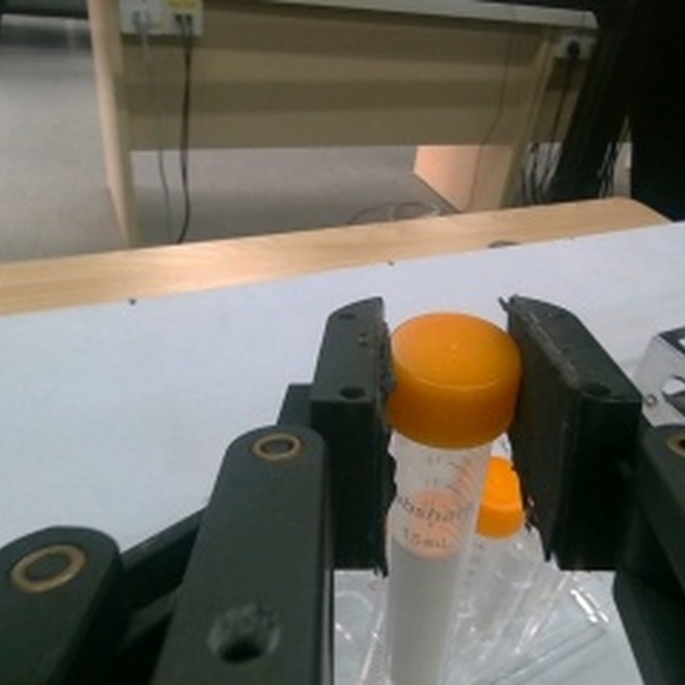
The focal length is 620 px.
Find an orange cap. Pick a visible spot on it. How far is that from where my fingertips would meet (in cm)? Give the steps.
Where the fingertips would meet: at (437, 353), depth ≈ 11.2 cm
Orange cap: at (500, 515), depth ≈ 16.3 cm
Ahead = object depth - fingertip depth = 16.3 - 11.2 = 5.1 cm
Right of the fingertips ≈ 2.1 cm
Down from the fingertips ≈ 4.3 cm
Total distance = √(ahead² + right² + down²) = √(5.1² + 2.1² + 4.3²) = 7.0 cm
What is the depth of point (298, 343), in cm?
40.3
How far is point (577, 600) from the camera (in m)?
0.280
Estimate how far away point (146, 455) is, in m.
0.313
